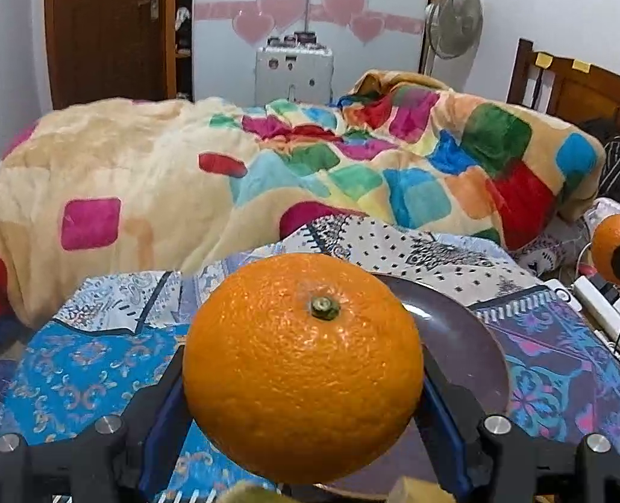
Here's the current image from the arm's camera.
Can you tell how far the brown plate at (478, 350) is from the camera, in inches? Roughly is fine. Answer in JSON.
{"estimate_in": 10}
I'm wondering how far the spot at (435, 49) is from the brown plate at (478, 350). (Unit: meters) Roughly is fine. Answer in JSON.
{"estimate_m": 1.71}
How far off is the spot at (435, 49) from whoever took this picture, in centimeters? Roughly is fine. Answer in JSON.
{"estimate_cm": 152}
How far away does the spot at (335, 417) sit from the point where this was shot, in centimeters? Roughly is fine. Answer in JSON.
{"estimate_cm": 7}
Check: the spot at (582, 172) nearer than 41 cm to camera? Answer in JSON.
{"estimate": false}
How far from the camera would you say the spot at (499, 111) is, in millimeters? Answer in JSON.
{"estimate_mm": 668}
